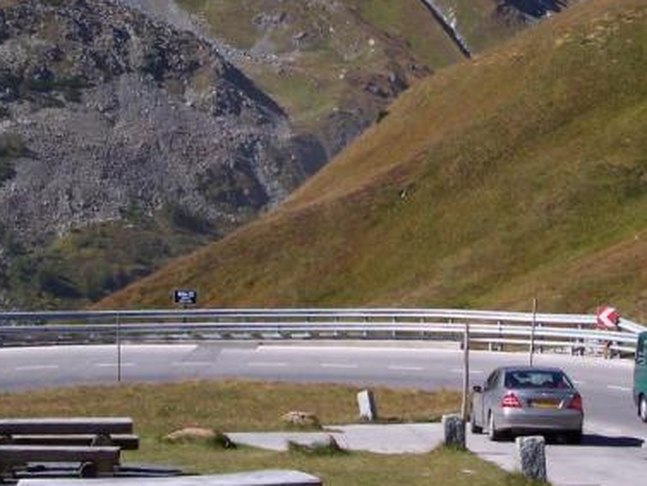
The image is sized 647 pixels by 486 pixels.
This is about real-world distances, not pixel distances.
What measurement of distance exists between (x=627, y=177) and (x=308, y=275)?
60.9 ft

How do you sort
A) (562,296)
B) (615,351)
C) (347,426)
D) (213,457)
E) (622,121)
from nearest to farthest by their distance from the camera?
(213,457) → (347,426) → (615,351) → (562,296) → (622,121)

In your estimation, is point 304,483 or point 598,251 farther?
point 598,251

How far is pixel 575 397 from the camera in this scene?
79.9ft

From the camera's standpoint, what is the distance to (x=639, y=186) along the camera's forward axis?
66.1 meters

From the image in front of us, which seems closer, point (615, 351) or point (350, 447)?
point (350, 447)

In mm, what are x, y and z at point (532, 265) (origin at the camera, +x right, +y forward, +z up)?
(10388, 63982, -1110)

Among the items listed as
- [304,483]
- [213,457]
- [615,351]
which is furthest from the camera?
[615,351]

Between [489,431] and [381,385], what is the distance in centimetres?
1261

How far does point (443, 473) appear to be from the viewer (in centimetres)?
1822

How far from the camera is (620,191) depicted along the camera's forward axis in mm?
66214

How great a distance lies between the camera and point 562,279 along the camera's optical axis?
57596 mm

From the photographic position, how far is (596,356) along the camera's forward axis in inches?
1788

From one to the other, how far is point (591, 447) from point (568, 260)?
128 feet

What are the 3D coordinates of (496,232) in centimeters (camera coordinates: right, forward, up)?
(920, 6851, 54)

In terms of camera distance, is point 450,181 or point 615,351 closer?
point 615,351

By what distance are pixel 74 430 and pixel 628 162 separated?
176 ft

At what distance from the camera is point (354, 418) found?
3036 centimetres

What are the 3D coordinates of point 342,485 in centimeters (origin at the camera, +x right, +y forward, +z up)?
(24, 1659, -308)

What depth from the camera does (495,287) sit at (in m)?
63.3

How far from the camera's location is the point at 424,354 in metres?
48.2

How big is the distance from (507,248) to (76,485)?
5911 cm

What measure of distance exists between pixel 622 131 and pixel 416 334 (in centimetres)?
2316
